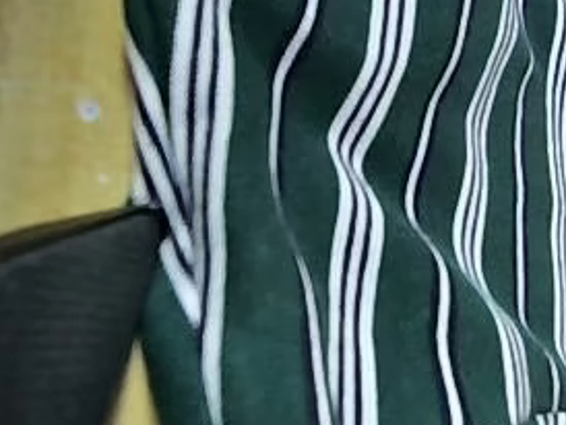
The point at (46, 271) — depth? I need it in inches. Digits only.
2.7
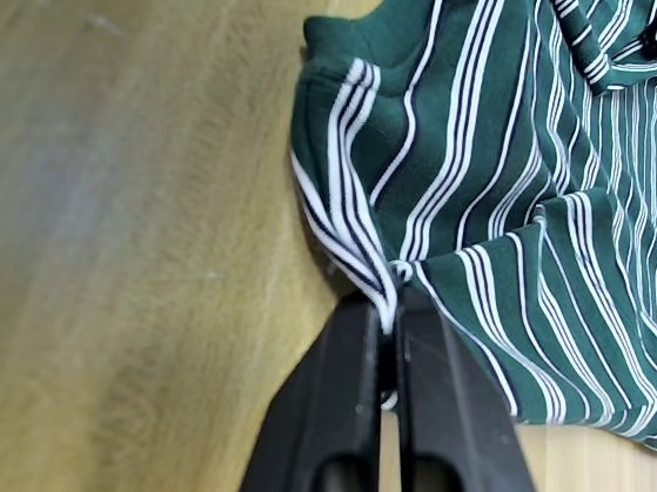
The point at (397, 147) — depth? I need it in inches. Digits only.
4.2
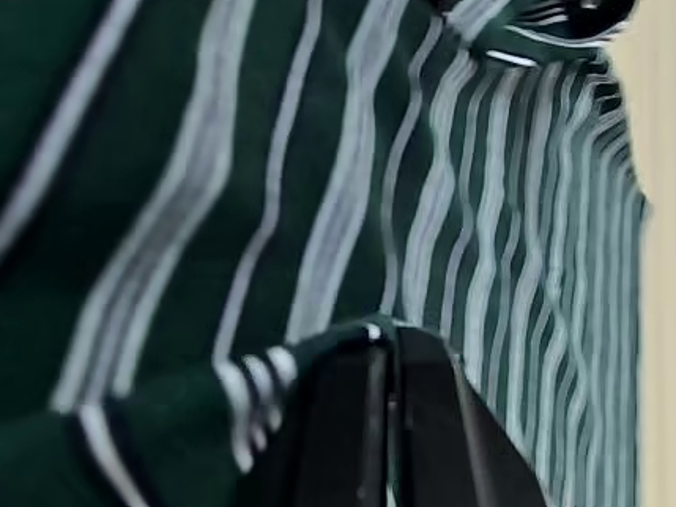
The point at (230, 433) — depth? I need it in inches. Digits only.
3.4
